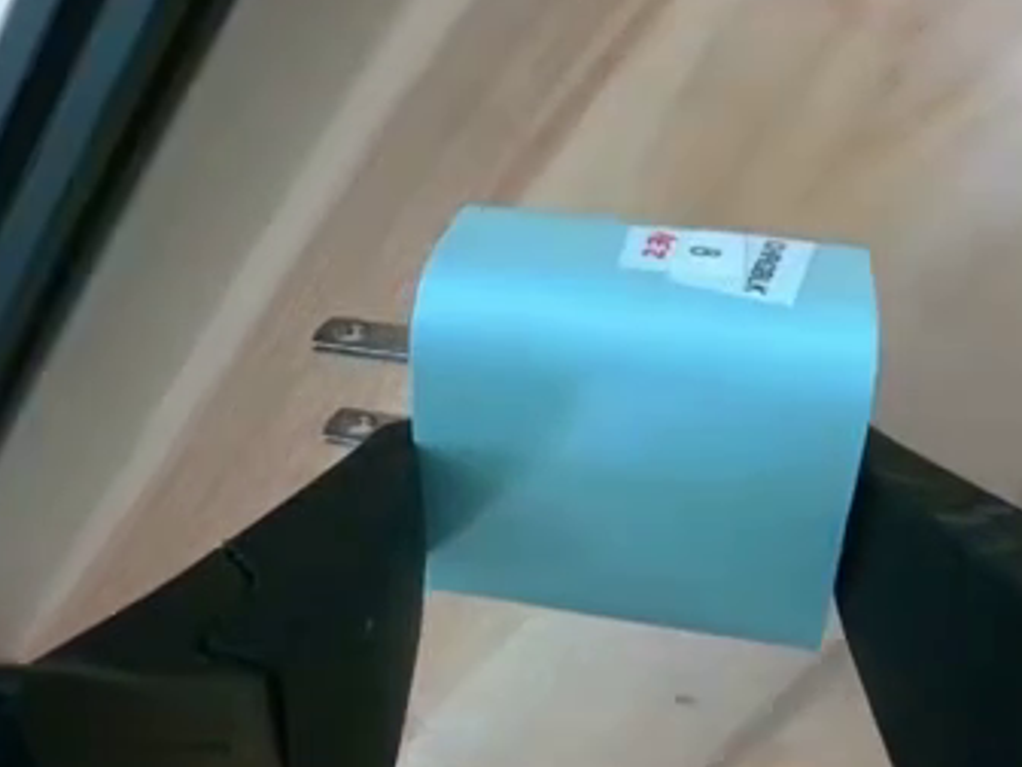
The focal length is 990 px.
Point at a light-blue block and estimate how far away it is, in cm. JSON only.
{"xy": [640, 397], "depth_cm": 9.2}
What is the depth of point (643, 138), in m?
0.143
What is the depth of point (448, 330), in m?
0.093
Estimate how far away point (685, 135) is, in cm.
14.1
